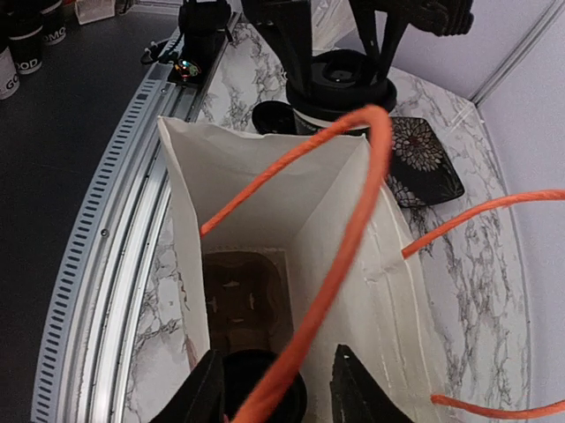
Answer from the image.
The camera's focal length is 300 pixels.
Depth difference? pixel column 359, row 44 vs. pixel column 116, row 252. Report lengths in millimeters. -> 325 millimetres
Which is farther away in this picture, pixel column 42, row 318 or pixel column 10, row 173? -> pixel column 10, row 173
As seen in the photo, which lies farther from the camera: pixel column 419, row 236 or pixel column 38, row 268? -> pixel column 419, row 236
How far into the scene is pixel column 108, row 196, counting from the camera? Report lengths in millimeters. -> 390 millimetres
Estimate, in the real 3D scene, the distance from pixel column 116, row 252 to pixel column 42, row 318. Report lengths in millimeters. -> 142 millimetres
